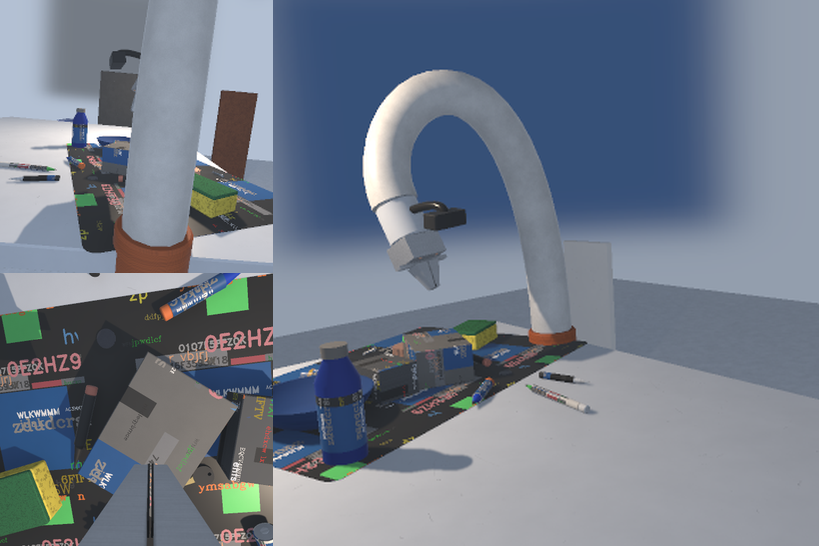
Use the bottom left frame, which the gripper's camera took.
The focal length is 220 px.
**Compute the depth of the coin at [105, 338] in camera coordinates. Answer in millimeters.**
232 millimeters or so.

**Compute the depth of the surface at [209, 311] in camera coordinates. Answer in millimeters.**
217 millimeters or so.

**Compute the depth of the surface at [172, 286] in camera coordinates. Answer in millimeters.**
218 millimeters or so.

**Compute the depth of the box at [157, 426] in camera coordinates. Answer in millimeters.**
181 millimeters or so.

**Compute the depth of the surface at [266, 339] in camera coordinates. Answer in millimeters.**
213 millimeters or so.

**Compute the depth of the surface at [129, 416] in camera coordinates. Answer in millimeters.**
183 millimeters or so.

